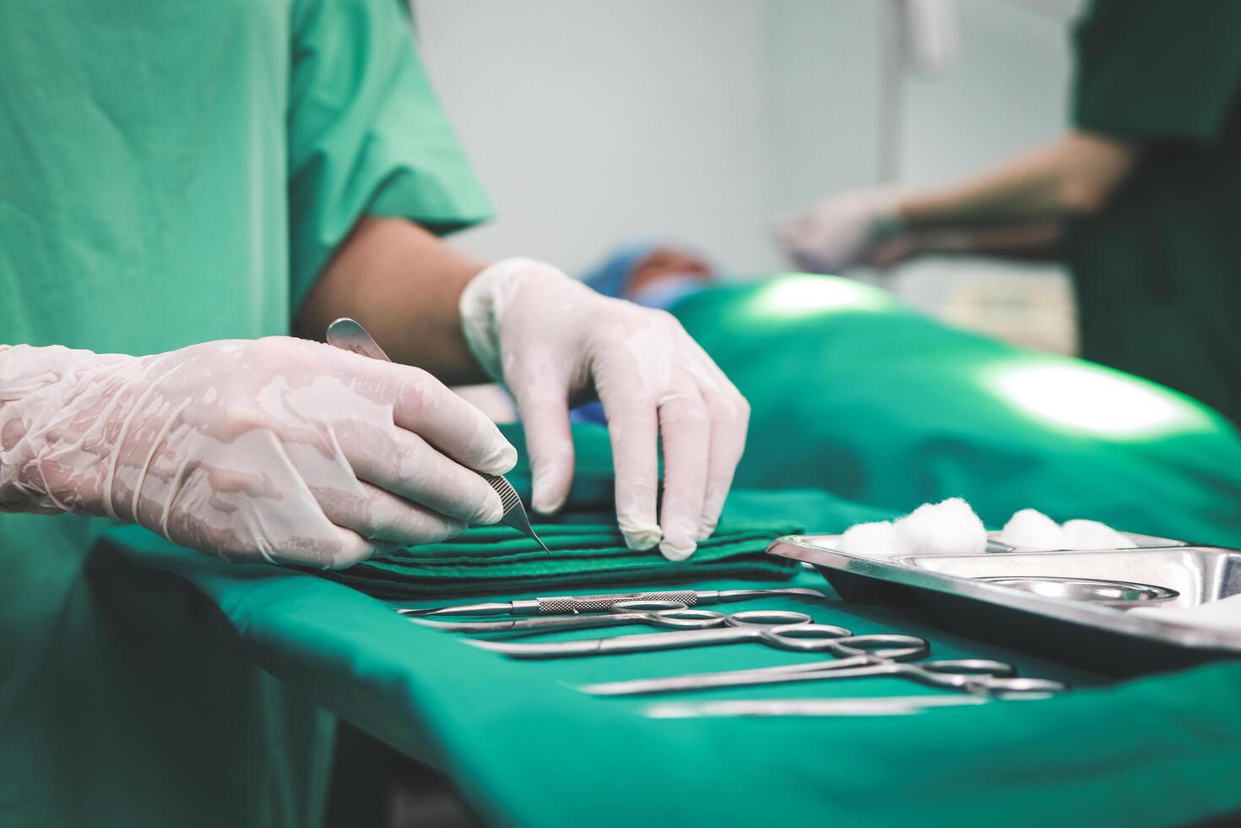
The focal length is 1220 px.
Can I get the width of the white latex glove at (630, 388) in mm? -> Approximately 110 mm.
real length of the surgical forceps at (847, 669) in mm? -> Approximately 144 mm.
Depth-wise, the surgical forceps at (847, 669) or the cotton ball at (943, 529): which comes first? -> The surgical forceps.
Estimate the true distance between the cotton ball at (943, 529) and the folded green towel at (566, 560). Answer in mm. -> Approximately 146 mm.
